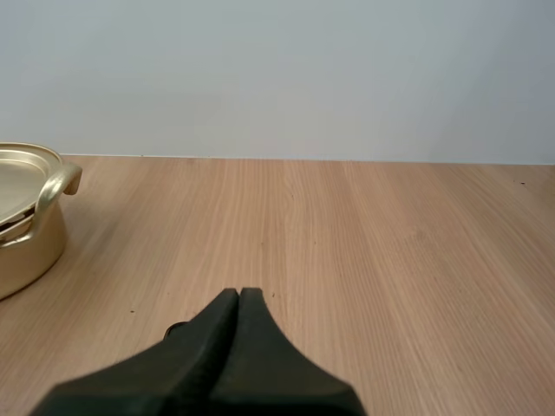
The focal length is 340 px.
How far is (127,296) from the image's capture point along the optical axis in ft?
0.889

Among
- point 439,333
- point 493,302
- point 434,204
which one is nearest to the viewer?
point 439,333

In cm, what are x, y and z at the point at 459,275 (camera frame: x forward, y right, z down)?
(30.2, 16.2, 5.8)

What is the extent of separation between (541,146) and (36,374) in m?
0.623

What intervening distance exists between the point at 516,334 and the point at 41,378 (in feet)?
1.103

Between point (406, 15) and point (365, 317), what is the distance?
337 millimetres

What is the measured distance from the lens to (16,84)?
1.374 feet

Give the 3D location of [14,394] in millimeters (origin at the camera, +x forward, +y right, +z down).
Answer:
(207, -164, 114)

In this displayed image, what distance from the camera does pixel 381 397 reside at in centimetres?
21.1

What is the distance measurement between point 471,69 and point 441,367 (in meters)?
0.362

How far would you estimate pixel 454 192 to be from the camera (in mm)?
417

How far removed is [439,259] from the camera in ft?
1.040

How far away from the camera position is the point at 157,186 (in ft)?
1.348

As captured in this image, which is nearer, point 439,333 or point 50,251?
point 439,333

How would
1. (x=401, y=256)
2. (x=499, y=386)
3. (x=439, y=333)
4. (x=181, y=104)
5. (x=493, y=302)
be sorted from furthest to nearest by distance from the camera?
(x=181, y=104), (x=401, y=256), (x=493, y=302), (x=439, y=333), (x=499, y=386)

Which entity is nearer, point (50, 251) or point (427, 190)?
point (50, 251)

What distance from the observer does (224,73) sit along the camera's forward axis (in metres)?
0.414

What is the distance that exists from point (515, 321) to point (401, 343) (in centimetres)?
10.0

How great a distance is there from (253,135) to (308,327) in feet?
0.944

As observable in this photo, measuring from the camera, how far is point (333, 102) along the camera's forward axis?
435 millimetres

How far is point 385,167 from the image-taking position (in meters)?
0.467

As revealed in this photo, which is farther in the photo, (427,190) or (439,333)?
(427,190)

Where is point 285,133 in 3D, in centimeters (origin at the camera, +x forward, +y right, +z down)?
(45.9, 0.8, -10.6)
